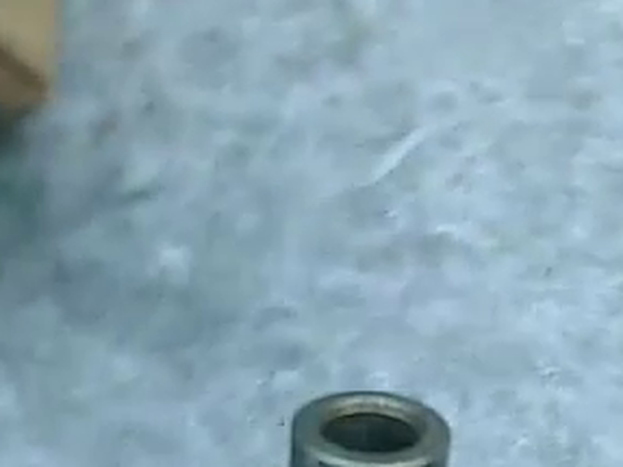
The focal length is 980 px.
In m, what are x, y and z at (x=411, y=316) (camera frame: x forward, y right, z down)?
(0.172, 0.018, 0.015)

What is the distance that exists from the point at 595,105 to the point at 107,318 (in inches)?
3.73

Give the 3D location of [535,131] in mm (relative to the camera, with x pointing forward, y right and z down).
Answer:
(173, 40, -18)

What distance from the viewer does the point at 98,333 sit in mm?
179

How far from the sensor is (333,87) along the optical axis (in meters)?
0.178

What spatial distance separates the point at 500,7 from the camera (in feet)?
0.576

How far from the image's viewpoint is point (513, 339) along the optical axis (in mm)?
169

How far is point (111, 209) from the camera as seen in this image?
181 millimetres

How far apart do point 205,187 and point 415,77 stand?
42 millimetres

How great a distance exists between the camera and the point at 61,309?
0.180 meters

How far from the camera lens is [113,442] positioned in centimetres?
17.7

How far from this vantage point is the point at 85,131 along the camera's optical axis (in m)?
0.183

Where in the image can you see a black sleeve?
(372,450)

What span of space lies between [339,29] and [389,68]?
0.037 ft

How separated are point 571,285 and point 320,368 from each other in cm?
4.7
